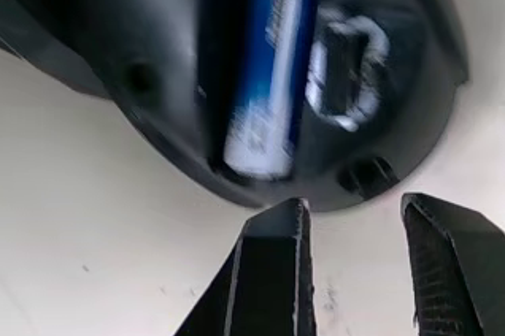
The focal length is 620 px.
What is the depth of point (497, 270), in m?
0.072
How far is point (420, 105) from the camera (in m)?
0.111
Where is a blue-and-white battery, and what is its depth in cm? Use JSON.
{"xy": [283, 8], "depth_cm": 10.1}
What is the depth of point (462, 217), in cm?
8.9
